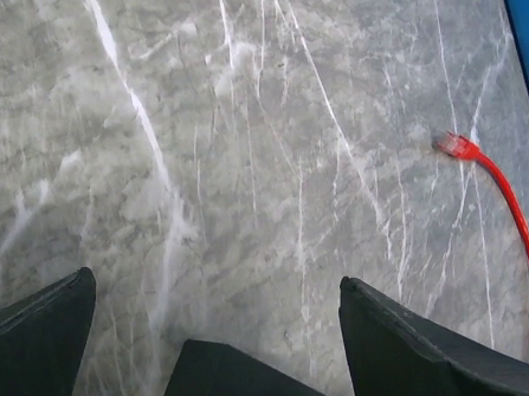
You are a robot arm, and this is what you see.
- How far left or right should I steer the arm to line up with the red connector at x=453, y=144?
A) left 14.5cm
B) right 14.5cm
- B)
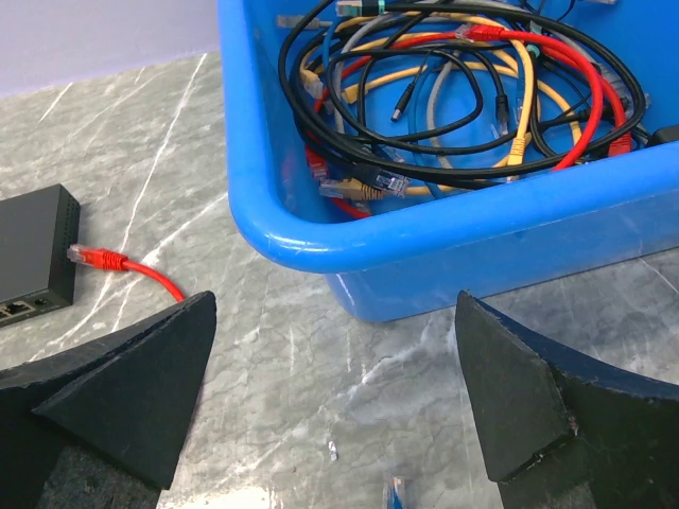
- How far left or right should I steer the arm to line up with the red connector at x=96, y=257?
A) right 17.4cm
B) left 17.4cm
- B)
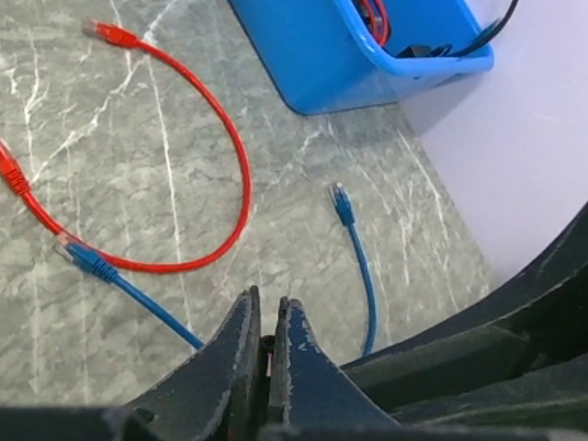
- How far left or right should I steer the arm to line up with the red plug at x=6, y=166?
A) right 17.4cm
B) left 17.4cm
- B)
